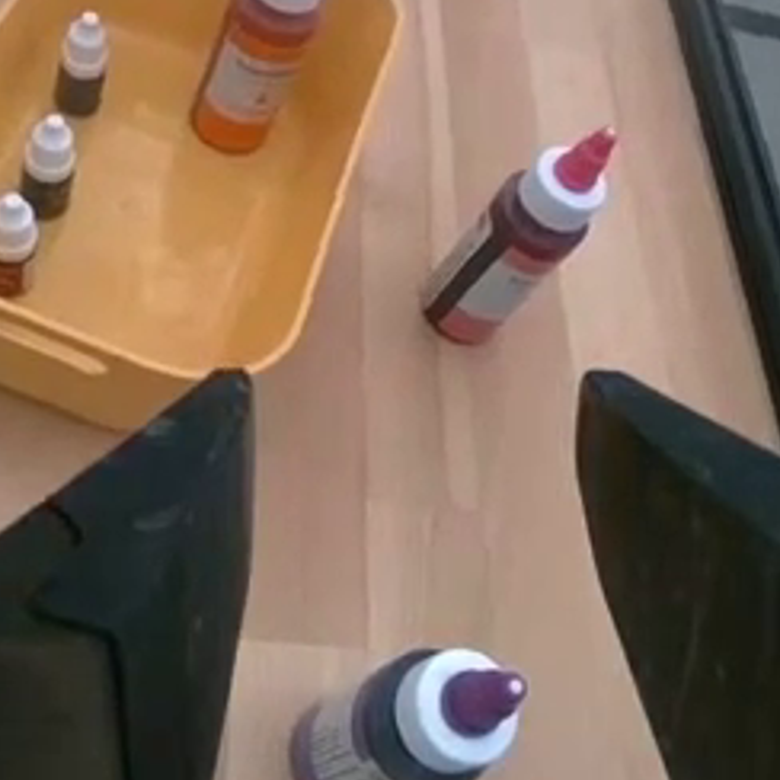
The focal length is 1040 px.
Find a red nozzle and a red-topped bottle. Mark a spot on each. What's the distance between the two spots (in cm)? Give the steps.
Red nozzle: at (589, 158), depth: about 35.2 cm
Red-topped bottle: at (532, 228), depth: about 36.9 cm
Gap in the image plane: about 2.8 cm
Depth gap = 36.9 - 35.2 = 1.7 cm
Total distance = sqrt(gap in the image plane^2 + depth gap^2) = sqrt(2.8^2 + 1.7^2) = 3.3 cm
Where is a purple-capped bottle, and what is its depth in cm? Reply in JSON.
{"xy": [397, 743], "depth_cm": 25.8}
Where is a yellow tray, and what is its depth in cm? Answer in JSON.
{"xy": [183, 254], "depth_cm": 40.6}
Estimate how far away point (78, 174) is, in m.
0.411
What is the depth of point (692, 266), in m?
0.495
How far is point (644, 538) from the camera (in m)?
0.087
